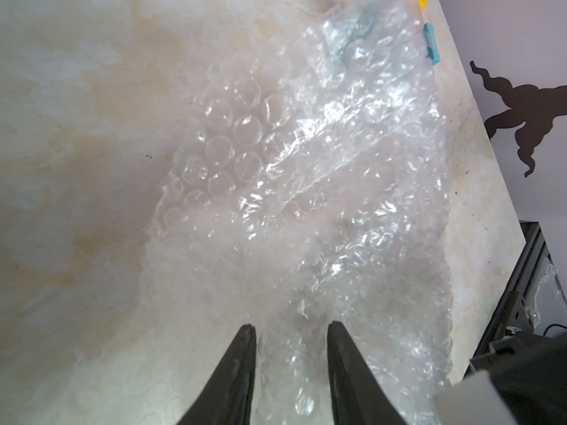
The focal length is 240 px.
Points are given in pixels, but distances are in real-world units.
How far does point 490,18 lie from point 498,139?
0.720 ft

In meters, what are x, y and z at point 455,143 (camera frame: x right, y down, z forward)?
(0.273, -0.103, 0.369)

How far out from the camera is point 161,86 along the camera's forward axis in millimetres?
163

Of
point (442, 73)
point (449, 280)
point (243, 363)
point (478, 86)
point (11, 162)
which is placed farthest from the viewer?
point (478, 86)

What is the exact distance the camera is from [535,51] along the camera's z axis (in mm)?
406

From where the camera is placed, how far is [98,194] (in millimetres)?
140

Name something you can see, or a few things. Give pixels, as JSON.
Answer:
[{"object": "bubble wrap", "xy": [314, 184]}]

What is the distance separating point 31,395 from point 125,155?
0.121m

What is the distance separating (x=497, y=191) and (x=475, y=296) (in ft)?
0.681

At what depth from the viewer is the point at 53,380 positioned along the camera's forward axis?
123 mm

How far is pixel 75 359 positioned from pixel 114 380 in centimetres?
2.2

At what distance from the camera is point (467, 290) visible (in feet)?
1.078

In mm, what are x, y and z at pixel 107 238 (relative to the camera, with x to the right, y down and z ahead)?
(-101, 14, 140)

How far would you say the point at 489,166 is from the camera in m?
0.424

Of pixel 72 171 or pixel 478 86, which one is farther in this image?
pixel 478 86

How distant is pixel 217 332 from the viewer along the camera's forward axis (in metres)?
0.161

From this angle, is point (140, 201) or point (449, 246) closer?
point (140, 201)

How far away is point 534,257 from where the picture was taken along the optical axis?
0.456 metres
